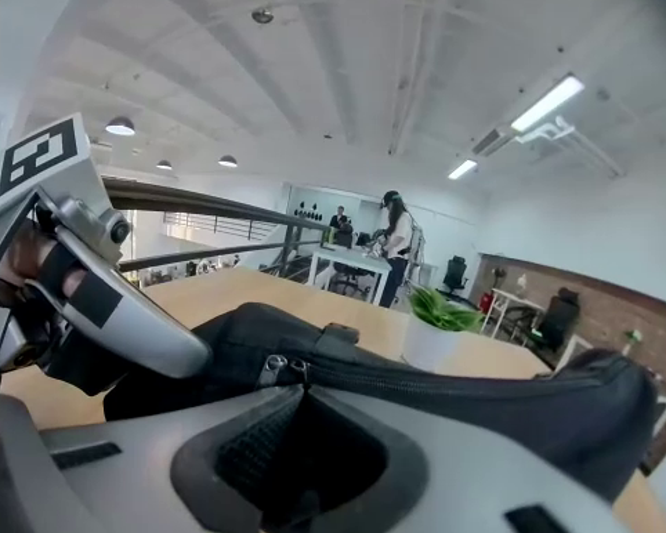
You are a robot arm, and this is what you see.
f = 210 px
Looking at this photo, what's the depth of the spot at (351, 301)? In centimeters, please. about 70 centimeters
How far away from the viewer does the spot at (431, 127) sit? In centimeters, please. about 377 centimeters
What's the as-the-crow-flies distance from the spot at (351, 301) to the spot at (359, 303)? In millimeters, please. about 33 millimeters
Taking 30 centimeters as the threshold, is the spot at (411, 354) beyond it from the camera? yes
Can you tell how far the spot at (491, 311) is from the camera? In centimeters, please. about 322 centimeters
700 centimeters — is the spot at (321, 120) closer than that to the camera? yes
